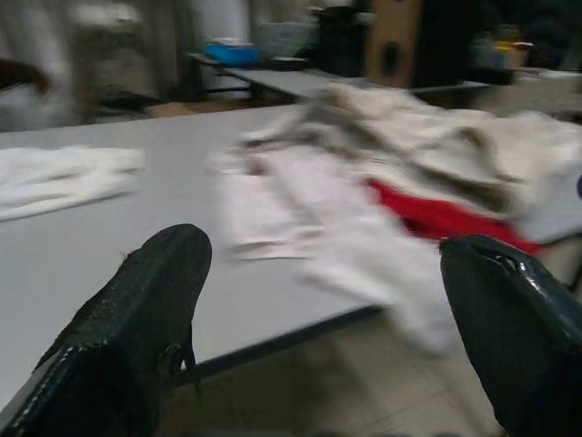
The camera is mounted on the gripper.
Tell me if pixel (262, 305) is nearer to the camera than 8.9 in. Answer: no
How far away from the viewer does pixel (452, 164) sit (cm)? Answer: 45.3 cm
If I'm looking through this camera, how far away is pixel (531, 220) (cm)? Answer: 41.5 cm
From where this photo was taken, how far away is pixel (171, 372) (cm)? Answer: 7.5 cm
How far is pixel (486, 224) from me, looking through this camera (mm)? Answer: 378 mm
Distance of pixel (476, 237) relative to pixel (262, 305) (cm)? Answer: 23.0 cm
